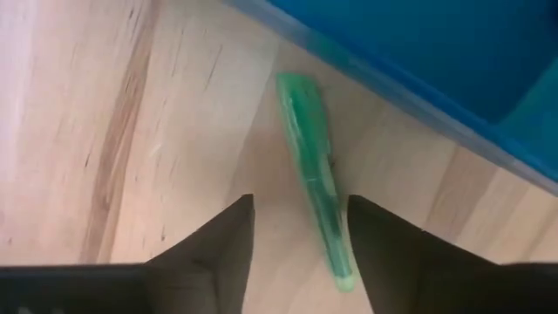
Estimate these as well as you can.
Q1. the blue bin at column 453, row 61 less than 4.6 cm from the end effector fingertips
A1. No.

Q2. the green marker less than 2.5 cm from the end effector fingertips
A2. Yes.

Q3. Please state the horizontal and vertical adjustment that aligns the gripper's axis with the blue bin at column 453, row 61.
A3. Right 5.4 cm, up 5.3 cm.

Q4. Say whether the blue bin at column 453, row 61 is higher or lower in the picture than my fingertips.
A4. Higher.

